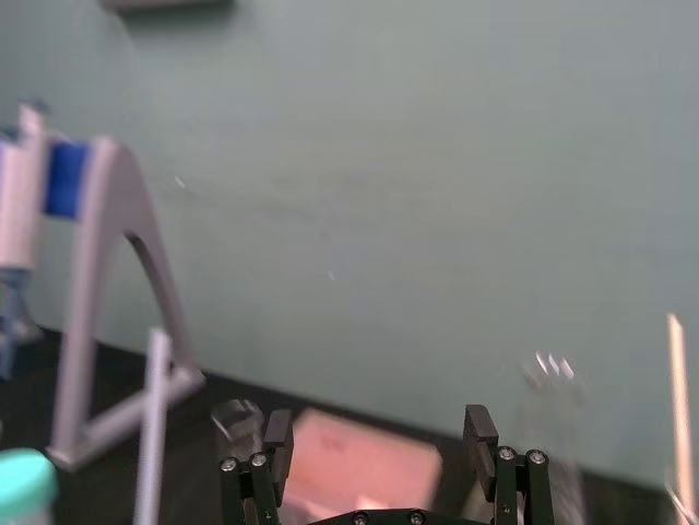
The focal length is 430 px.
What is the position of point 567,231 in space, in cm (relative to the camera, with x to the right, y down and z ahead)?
(29.4, -5.3, 58.9)

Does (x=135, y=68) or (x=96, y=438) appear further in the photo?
(x=135, y=68)

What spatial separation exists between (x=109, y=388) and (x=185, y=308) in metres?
0.403

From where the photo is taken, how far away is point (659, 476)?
620 mm

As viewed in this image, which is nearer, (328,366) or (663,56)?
(663,56)

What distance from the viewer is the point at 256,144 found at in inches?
28.78

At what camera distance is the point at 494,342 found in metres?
0.664

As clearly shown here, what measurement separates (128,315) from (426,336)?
2.169ft

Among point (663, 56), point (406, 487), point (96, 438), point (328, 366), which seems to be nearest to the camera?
point (406, 487)

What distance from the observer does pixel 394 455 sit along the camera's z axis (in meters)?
0.327

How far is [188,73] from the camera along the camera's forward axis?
2.441 ft

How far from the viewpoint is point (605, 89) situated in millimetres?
534

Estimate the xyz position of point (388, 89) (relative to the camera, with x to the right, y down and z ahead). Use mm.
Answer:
(50, -264, 629)

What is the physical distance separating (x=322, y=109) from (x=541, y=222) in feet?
1.210

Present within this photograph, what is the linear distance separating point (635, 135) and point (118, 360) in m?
0.715

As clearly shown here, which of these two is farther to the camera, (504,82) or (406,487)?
(504,82)

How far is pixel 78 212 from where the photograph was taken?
376mm

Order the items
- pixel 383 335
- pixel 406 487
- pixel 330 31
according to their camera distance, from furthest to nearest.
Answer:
pixel 383 335 > pixel 330 31 > pixel 406 487

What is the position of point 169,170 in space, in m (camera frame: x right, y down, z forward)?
(-0.349, -0.188, 0.812)

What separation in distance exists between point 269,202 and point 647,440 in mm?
690

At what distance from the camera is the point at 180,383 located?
1.565ft

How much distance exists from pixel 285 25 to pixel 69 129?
0.537m

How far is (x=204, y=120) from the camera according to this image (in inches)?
29.76
